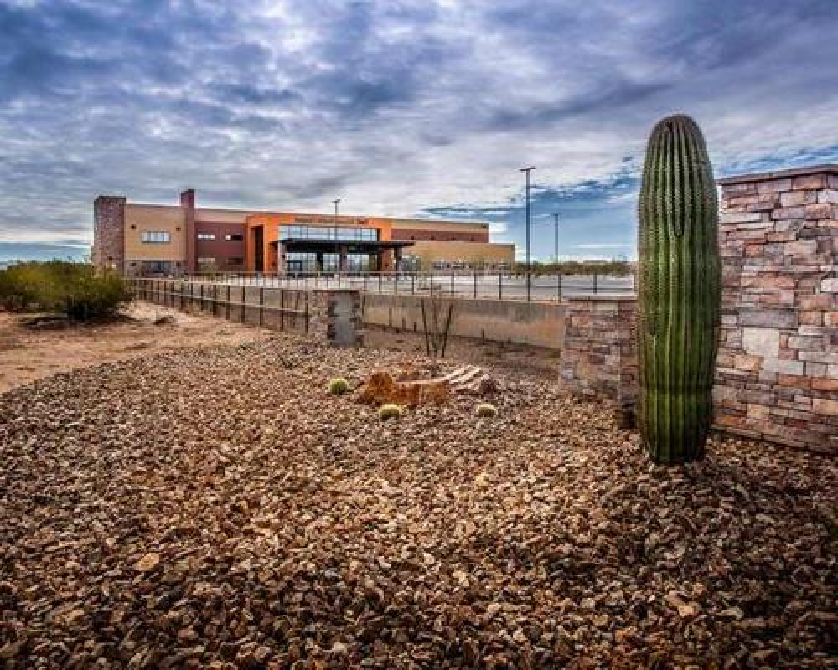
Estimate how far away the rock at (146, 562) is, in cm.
410.2
